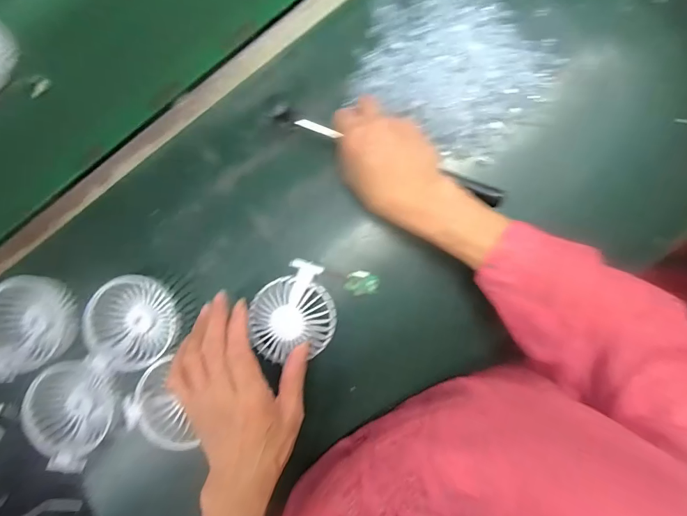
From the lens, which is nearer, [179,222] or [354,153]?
[354,153]

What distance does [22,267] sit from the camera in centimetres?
41.5

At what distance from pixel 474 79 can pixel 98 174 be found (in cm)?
41.1

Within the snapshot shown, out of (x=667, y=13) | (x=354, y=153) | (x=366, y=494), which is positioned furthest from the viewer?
(x=667, y=13)

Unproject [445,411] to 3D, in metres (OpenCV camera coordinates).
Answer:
(0.086, 0.129, 0.327)

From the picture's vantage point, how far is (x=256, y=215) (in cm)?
41.6

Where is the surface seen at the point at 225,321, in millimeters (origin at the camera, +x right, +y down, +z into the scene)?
(-102, 55, 336)

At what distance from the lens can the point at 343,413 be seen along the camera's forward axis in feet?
1.329

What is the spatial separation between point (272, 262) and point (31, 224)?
0.887ft

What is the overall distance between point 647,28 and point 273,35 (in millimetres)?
389

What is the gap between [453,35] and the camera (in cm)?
39.5

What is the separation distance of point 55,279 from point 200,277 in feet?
0.501

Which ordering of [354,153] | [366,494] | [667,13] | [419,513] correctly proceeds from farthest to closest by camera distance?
1. [667,13]
2. [354,153]
3. [366,494]
4. [419,513]

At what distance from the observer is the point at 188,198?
41.5 centimetres

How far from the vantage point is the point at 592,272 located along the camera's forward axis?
297 mm

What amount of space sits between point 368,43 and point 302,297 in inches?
10.68

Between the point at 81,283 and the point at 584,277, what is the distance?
474 millimetres

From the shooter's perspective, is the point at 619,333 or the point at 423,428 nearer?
the point at 619,333

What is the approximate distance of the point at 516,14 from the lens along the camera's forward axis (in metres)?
0.396

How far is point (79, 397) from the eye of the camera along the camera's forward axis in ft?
1.322

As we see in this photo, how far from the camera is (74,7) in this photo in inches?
19.88

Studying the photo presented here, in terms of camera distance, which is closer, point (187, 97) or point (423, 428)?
point (423, 428)

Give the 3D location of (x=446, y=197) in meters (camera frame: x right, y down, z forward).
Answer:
(0.086, -0.051, 0.326)
